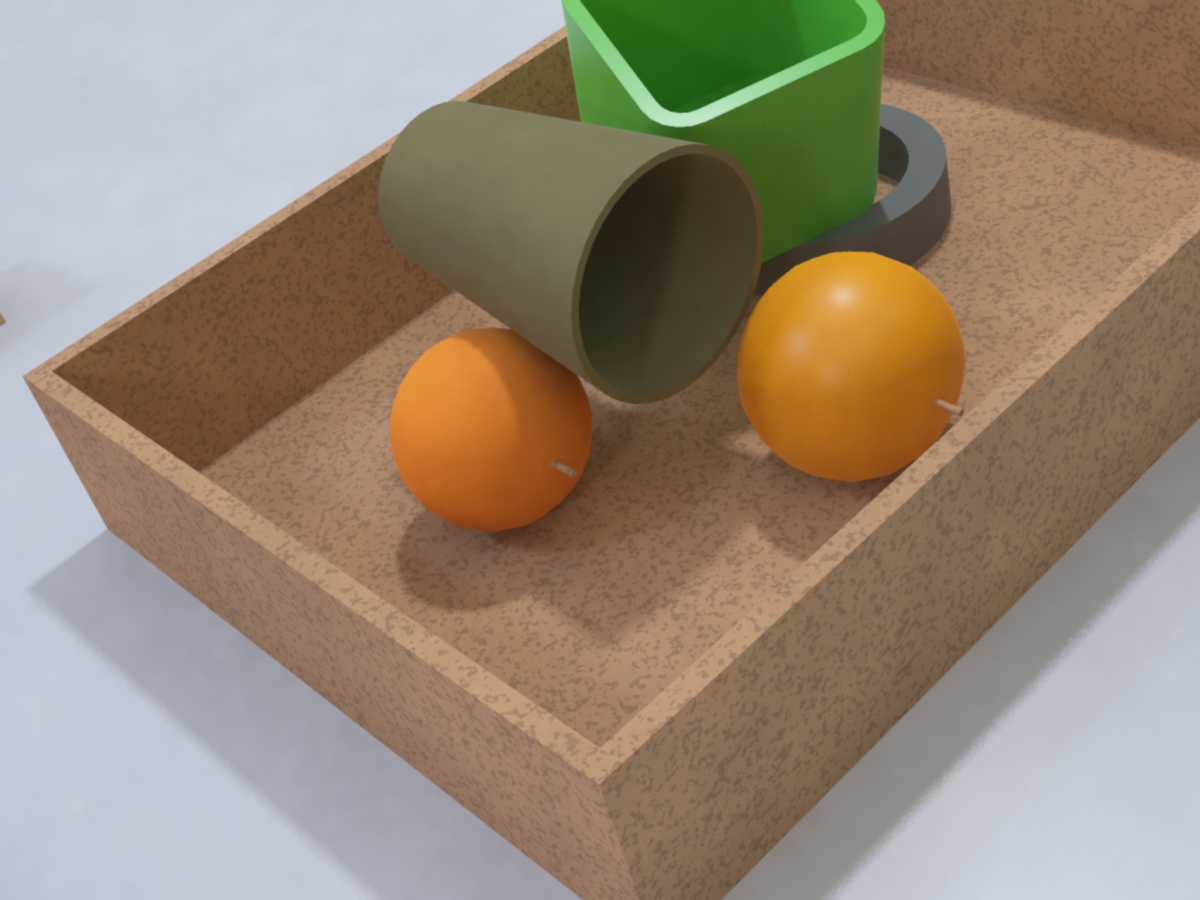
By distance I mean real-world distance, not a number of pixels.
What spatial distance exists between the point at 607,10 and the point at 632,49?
0.99 inches

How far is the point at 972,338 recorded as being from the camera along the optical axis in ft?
2.01

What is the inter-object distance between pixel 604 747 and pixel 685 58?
33.4cm

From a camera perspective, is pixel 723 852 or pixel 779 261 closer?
pixel 723 852

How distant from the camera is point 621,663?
20.93 inches

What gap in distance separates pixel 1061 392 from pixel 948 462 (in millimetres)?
52

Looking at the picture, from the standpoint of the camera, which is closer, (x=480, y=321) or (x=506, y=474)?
(x=506, y=474)

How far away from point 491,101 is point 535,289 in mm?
195

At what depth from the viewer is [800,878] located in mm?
462

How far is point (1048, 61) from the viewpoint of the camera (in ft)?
2.30

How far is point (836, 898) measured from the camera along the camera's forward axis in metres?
0.45

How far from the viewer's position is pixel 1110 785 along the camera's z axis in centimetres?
46.2

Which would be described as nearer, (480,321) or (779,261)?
(779,261)

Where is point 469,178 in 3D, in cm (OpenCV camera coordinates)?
(-4.2, -8.7, 54.8)

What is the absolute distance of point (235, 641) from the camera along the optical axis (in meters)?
0.58

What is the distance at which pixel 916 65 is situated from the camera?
75.9 cm

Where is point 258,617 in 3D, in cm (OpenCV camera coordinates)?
(-11.1, 5.4, 55.4)
